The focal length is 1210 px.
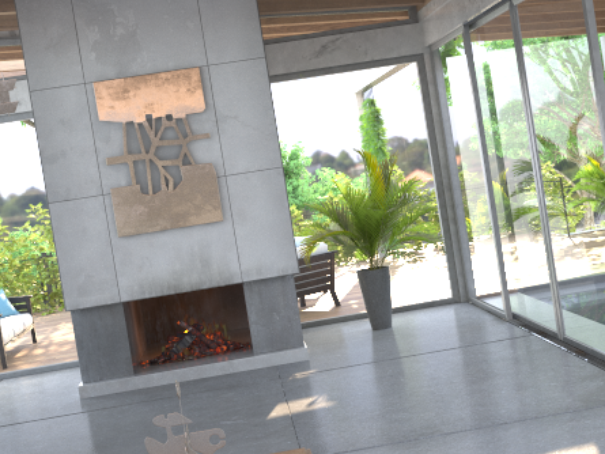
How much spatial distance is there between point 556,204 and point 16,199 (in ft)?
19.6

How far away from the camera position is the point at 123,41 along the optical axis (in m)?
10.4

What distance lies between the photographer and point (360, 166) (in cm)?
1276

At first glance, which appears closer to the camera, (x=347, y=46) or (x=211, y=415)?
(x=211, y=415)

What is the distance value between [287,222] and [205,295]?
7.75 ft

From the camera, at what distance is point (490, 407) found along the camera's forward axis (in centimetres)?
762

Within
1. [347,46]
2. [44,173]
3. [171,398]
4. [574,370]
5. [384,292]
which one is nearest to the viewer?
[574,370]

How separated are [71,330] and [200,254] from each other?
2710mm

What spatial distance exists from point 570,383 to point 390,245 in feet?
13.3

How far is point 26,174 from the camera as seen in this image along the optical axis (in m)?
12.5

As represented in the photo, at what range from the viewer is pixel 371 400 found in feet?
27.7

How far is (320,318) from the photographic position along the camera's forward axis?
12790 millimetres

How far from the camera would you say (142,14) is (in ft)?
34.2

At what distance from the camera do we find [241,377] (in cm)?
1030

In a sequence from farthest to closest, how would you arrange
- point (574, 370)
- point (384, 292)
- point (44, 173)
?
point (384, 292), point (44, 173), point (574, 370)

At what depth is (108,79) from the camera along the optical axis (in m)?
10.4

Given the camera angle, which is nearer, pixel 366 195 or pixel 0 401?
pixel 0 401

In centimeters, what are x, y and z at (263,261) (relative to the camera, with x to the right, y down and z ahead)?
(-34, 30, 1058)

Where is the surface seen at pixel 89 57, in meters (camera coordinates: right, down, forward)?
(-1.83, -1.45, 10.40)

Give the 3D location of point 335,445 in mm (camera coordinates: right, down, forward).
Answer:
(198, 1315, 7286)

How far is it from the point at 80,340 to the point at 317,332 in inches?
105

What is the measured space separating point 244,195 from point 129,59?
1.53 meters

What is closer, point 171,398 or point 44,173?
point 171,398
